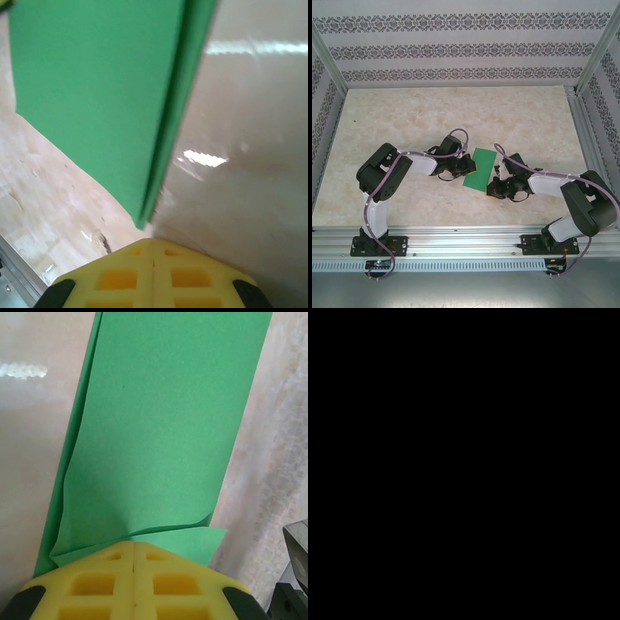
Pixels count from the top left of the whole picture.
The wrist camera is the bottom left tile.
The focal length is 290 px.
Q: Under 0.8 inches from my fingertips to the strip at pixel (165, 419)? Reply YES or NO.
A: NO
